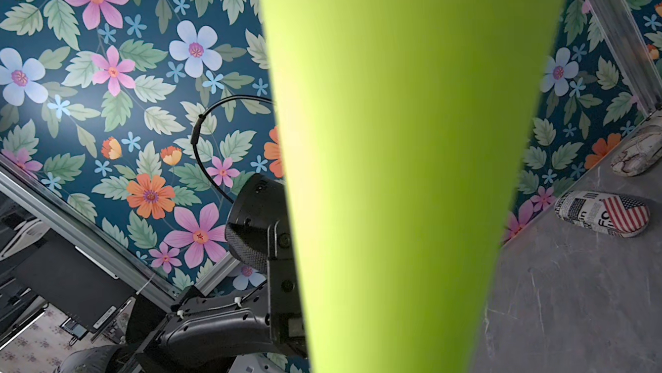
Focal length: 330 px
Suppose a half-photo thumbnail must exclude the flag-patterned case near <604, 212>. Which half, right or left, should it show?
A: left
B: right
A

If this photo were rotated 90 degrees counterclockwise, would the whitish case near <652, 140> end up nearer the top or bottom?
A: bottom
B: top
B

